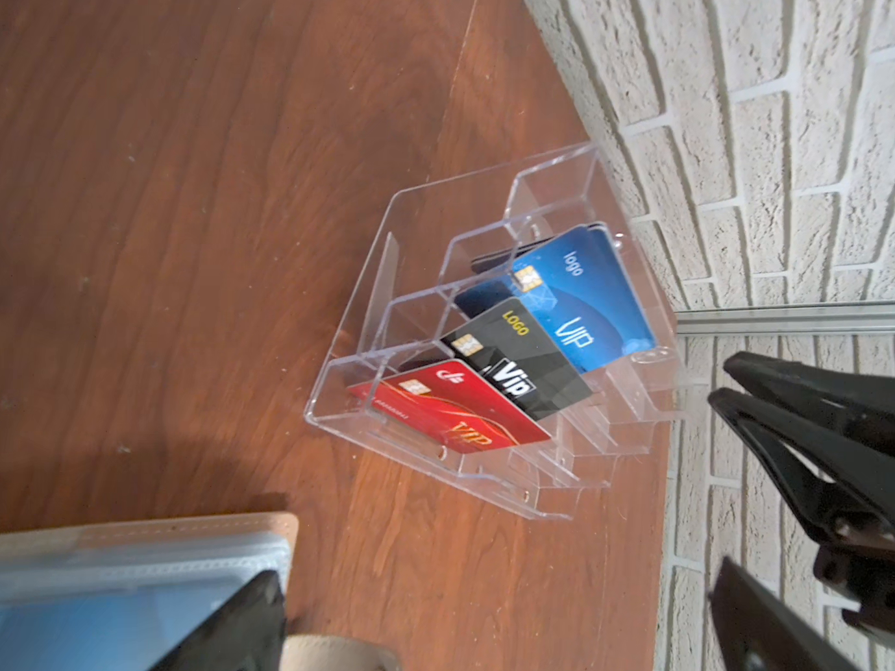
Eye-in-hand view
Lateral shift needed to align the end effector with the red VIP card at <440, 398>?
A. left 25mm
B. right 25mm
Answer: A
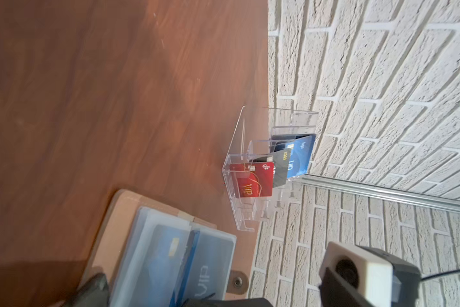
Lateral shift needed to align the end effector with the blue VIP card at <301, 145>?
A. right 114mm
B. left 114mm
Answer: A
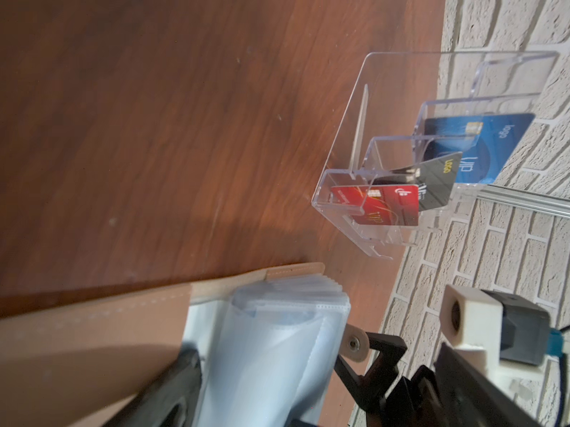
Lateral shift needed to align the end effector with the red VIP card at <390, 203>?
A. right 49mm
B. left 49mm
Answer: A
